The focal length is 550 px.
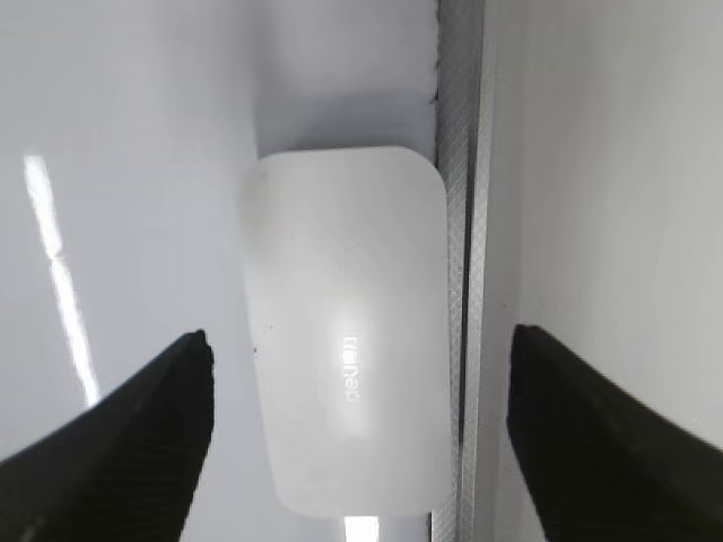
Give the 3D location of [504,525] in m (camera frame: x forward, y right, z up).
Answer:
(0.241, 0.061, -0.119)

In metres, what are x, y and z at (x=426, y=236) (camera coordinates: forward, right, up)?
(0.171, 0.019, 0.004)

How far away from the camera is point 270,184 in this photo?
0.561 ft

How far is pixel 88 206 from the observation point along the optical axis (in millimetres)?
194

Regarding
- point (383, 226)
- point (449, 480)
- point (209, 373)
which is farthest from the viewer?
point (449, 480)

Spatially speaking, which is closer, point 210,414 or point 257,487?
point 210,414

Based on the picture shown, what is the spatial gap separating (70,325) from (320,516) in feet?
0.385

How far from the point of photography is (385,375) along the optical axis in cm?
18.5

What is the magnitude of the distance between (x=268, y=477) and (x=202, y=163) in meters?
0.131

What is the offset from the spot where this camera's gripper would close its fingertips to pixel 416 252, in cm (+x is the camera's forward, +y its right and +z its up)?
(5.1, 1.7, 2.5)

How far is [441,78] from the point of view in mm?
173

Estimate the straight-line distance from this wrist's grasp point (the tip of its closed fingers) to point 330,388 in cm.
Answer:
7.0

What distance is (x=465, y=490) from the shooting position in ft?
0.757

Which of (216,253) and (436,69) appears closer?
(436,69)

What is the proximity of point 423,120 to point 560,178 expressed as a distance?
5.2 centimetres

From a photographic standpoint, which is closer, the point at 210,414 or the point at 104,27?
the point at 210,414

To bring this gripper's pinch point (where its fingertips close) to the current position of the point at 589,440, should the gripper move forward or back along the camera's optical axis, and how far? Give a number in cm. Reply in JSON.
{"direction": "back", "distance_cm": 3.9}

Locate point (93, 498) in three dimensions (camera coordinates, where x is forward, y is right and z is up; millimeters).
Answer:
(70, -34, -31)

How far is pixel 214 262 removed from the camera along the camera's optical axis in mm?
199

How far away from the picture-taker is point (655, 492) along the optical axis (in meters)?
0.064

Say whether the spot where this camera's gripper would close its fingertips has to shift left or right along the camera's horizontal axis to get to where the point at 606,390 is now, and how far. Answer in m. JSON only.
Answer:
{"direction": "right", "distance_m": 0.040}

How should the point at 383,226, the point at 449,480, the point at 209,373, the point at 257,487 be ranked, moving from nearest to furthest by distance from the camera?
the point at 209,373
the point at 383,226
the point at 449,480
the point at 257,487

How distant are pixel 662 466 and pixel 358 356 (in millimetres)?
120

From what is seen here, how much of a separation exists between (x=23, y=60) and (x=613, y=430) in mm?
195

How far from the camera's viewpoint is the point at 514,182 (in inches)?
7.48

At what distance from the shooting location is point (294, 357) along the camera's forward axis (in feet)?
0.606
